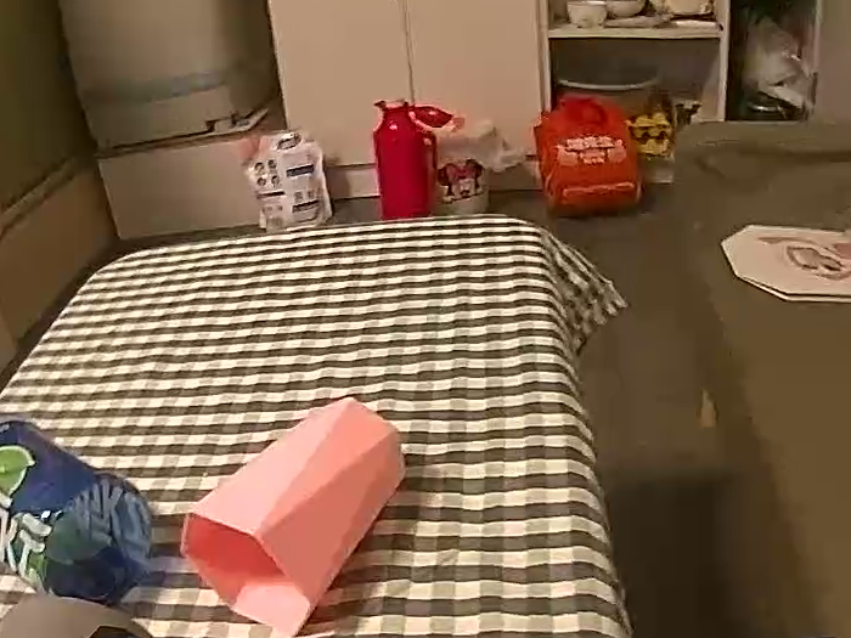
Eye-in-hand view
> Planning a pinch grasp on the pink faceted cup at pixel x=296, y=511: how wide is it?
2.3 in.
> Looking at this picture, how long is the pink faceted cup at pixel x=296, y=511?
4.3 in.
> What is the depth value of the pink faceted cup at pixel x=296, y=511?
11.2 in.
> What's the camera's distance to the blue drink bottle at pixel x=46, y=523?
10.9 in.
